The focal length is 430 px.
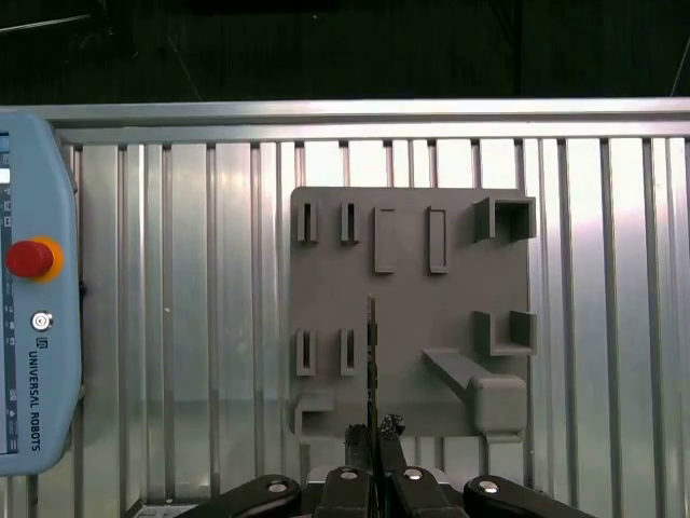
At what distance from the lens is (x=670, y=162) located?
0.386 m

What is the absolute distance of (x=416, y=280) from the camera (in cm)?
37.1

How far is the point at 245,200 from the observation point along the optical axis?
37.8 cm

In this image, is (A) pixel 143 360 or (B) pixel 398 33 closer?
(A) pixel 143 360

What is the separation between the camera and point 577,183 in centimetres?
38.3

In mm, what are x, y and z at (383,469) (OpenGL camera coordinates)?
(12, -59, -123)

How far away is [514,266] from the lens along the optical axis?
1.226 ft

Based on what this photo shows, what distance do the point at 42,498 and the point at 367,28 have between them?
4.055ft

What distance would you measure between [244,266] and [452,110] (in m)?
0.231

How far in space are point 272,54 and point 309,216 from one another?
99.9 centimetres

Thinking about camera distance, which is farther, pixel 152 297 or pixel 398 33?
pixel 398 33

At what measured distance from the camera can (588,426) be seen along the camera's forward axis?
1.230 ft

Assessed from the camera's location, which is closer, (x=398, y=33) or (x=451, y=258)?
(x=451, y=258)

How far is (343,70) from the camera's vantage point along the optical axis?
46.51 inches

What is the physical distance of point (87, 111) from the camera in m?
0.375

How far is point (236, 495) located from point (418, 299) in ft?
0.937

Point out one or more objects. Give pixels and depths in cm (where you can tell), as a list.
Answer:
- red stop button [28, 260]: 32.1 cm
- ram [372, 350]
- tray [453, 313]: 37.1 cm

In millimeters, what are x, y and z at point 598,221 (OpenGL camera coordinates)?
(231, 39, -382)
